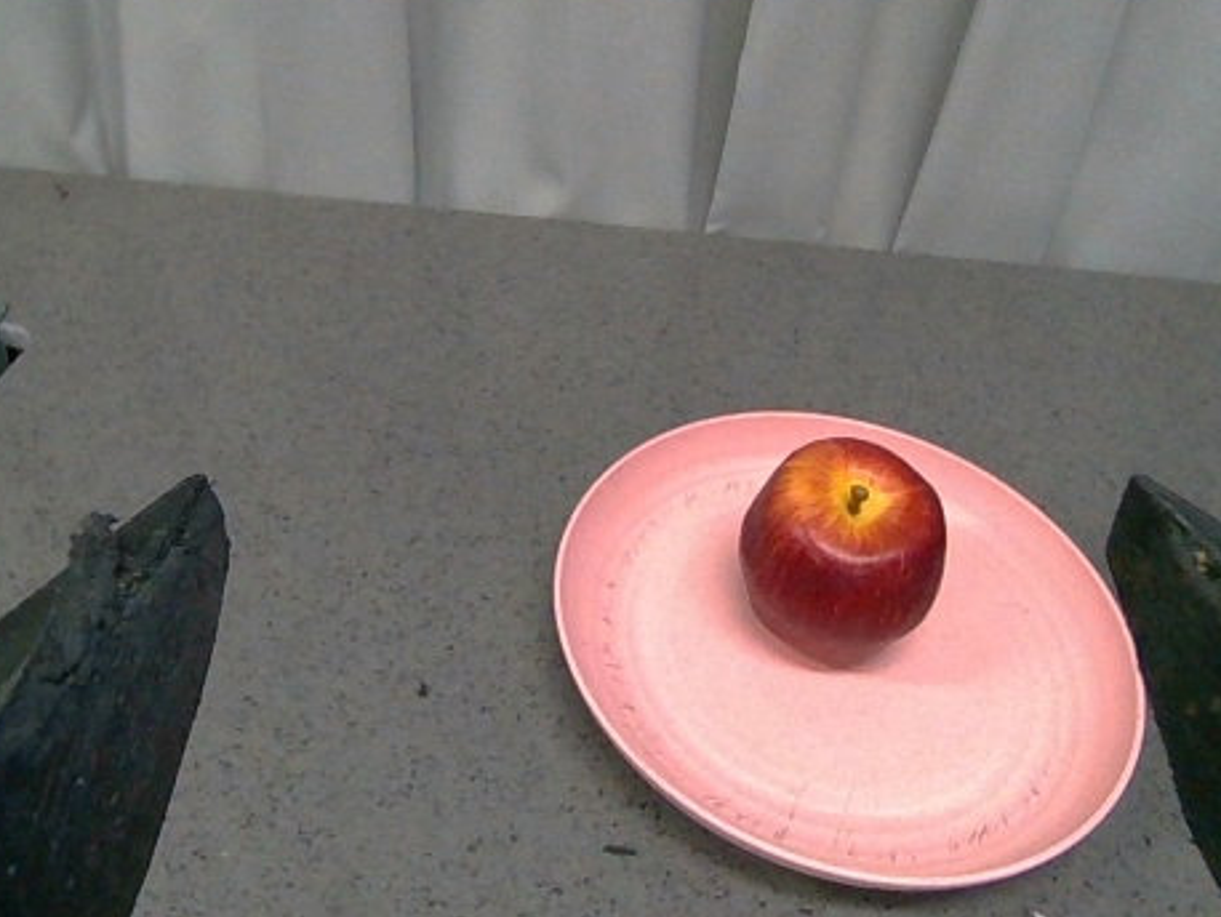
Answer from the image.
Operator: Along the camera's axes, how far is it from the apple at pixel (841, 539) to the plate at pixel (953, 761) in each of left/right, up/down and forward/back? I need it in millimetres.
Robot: right by 43 / down by 83 / forward by 2
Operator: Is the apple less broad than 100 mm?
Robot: yes
